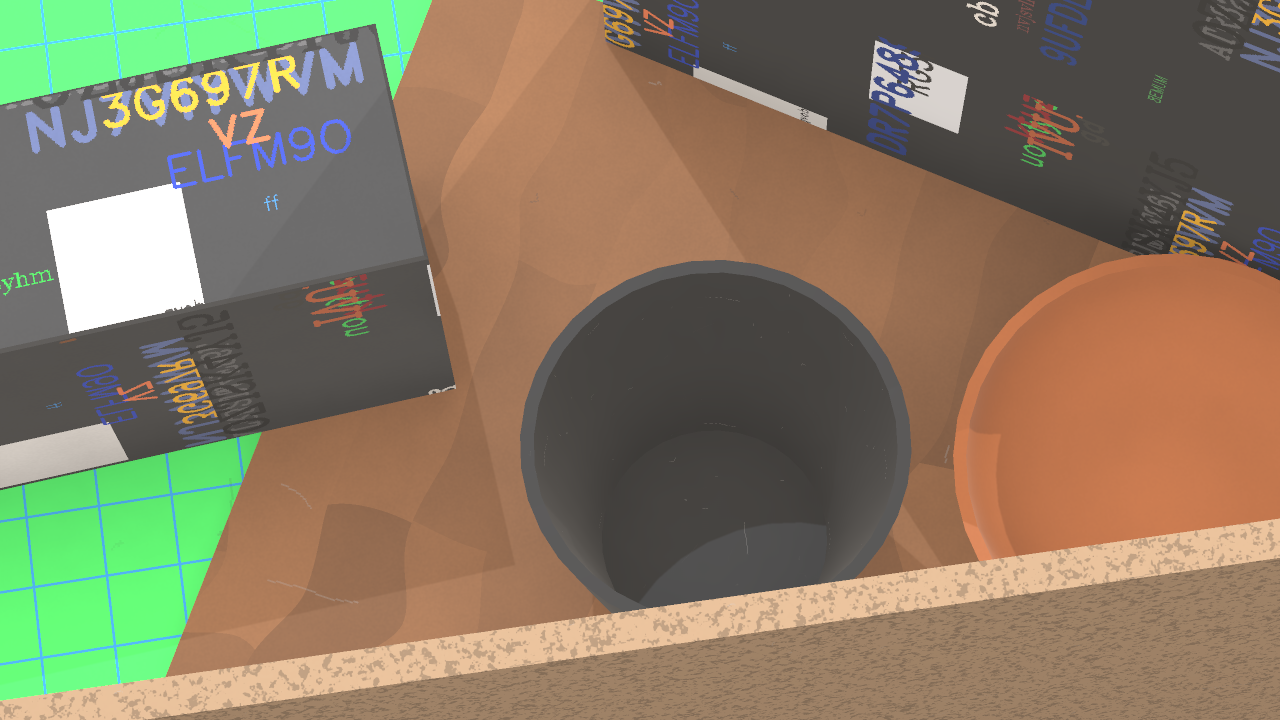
**Question:** Determine whether the spot at pixel 525,504 is located at a distance greater than 1.7 meters from the camera.
A: No B: Yes
**Answer:** A

**Question:** Determine whether the bowl near 1125,409 is located at a distance greater than 0.5 meters from the camera.
A: Yes B: No
**Answer:** A

**Question:** Determine whether the cup near 714,438 is located at a distance greater than 0.5 meters from the camera.
A: Yes B: No
**Answer:** A

**Question:** Determine whether the spot at pixel 91,346 is located at a distance greater than 1.3 meters from the camera.
A: No B: Yes
**Answer:** A

**Question:** Determine whether the spot at pixel 1055,11 is located at a distance greater than 1 meter from the camera.
A: No B: Yes
**Answer:** A

